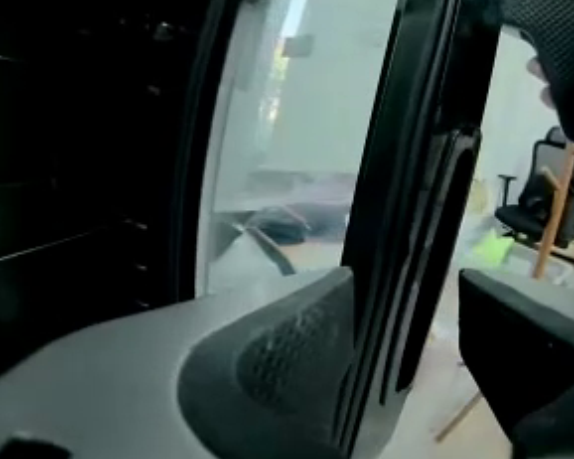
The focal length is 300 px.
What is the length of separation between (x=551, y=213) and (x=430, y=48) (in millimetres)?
834

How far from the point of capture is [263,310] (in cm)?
8.7

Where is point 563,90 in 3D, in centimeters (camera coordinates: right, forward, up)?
(12.9, 9.1, 5.9)

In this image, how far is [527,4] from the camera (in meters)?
0.083

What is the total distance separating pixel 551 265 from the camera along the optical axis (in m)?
1.719

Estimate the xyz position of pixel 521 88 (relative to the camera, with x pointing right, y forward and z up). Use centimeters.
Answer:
(168.3, 156.3, 95.8)

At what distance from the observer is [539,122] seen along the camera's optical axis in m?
1.672

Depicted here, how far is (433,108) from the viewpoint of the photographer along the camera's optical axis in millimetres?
89

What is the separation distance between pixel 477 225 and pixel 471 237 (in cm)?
13.4

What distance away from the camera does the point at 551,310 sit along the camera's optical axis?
6.2cm

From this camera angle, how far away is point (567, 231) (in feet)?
1.984

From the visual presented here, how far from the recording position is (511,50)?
4.778 feet

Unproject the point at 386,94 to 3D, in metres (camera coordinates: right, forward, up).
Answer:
(0.035, 0.099, 0.049)

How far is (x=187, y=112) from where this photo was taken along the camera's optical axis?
0.350 meters

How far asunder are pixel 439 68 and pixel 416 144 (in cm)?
2.9
